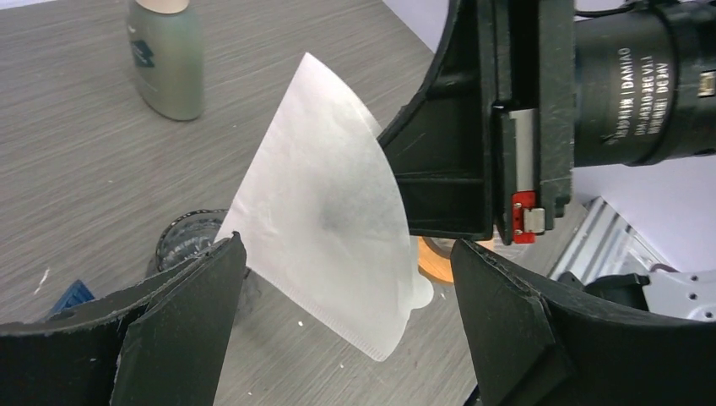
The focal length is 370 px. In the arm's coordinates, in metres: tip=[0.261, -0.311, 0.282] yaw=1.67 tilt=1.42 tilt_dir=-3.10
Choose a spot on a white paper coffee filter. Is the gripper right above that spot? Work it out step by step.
White paper coffee filter: at (317, 215)
Where the gripper would land: (331, 271)
Error right in the image ≈ -0.011 m
Error up in the image ≈ 0.020 m
Image right, in the arm's axes = (cos(yaw), sin(yaw)) = (cos(1.67), sin(1.67)) = (-0.099, 0.995)
Image up, in the arm's axes = (-sin(yaw), cos(yaw)) = (-0.995, -0.099)
Move = error right · image right + error up · image up = -0.011 · (-0.099, 0.995) + 0.020 · (-0.995, -0.099) = (-0.019, -0.013) m
Target = tip + move = (0.261, -0.311) + (-0.019, -0.013) = (0.242, -0.324) m
Length of the move = √((-0.019)² + (-0.013)²) = 0.023 m
Lined up (within 0.02 m)? 0.023 ≥ 0.02, so no
